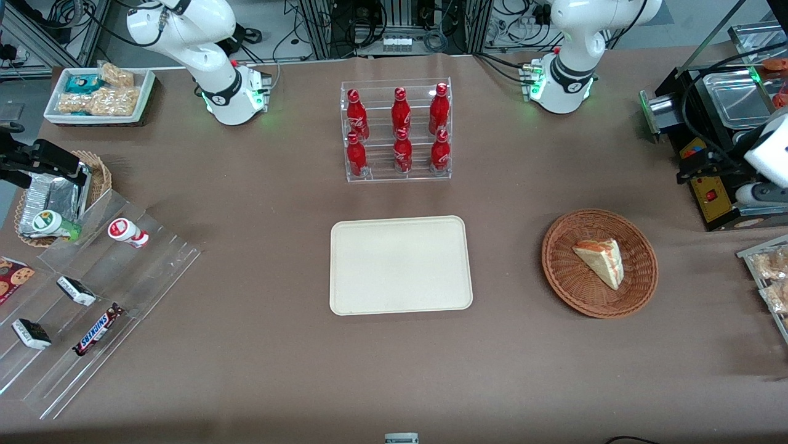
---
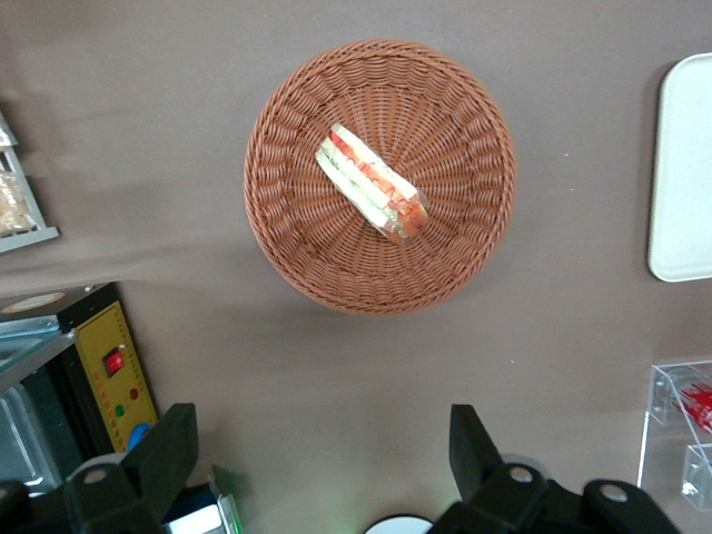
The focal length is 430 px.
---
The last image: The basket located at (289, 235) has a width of 291mm.
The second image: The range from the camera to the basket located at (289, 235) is 507mm.
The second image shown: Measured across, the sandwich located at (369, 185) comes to 49mm.
